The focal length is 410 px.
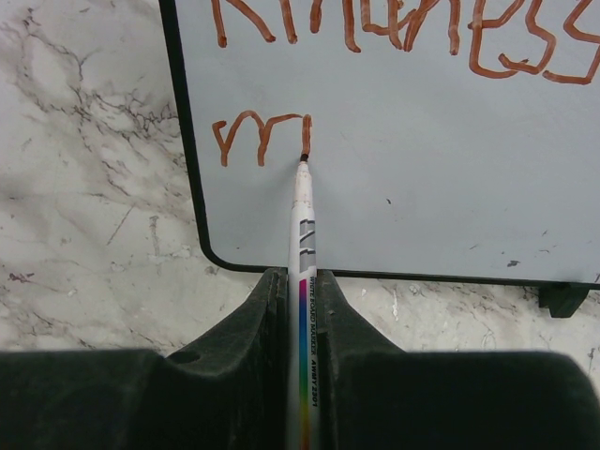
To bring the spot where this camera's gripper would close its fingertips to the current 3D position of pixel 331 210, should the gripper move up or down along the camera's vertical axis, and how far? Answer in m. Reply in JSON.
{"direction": "up", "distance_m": 0.028}

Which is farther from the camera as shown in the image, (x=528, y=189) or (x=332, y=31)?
(x=528, y=189)

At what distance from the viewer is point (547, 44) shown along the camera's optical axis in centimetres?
14.8

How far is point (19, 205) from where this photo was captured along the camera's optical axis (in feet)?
0.879

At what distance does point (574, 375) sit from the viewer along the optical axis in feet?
0.108

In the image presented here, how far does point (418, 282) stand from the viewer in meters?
0.271

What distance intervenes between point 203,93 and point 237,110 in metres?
0.015

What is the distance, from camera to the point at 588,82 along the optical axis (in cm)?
15.7

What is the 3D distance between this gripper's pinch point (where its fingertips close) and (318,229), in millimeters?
75

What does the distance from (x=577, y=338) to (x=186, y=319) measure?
26.5cm

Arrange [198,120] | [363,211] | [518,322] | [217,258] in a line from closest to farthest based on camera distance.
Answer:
[198,120], [363,211], [217,258], [518,322]

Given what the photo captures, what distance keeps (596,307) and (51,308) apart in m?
0.365

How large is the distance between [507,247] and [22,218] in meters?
0.300

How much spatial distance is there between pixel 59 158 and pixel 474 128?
0.256 metres

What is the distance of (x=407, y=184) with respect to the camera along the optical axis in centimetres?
19.8

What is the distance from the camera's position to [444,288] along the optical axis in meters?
0.270

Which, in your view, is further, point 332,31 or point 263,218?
point 263,218

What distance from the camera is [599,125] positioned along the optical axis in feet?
0.556

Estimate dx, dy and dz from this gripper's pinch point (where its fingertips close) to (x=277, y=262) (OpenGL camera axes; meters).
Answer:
(-0.015, -0.002, -0.092)

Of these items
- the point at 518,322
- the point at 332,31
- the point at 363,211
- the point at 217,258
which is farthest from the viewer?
the point at 518,322

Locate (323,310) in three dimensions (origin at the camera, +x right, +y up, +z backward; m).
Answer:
(0.006, -0.021, -0.100)

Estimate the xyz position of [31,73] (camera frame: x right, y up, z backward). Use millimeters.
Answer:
(-183, 103, -284)

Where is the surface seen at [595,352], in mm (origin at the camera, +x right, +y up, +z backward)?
(205, -88, -267)

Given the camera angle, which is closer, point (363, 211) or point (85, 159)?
point (363, 211)

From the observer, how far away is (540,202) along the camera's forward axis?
20.1 centimetres

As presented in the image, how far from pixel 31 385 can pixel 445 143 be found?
179mm

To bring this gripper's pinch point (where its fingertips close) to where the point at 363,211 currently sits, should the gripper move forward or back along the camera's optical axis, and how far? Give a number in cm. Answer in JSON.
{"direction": "forward", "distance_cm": 6.2}
